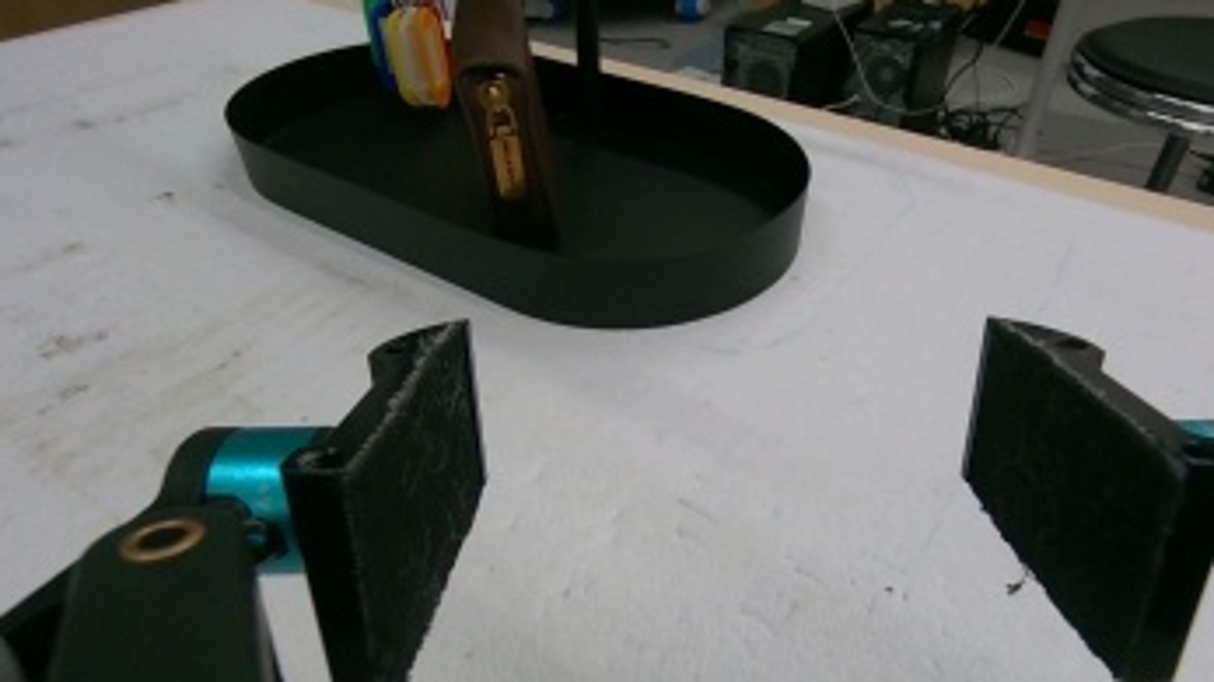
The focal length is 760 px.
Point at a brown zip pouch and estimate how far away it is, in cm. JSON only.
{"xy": [498, 89], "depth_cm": 25.8}
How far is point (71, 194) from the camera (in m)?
0.357
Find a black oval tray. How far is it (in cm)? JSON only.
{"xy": [683, 176], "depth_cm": 36.9}
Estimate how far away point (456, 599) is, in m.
0.195
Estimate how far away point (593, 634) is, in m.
0.187
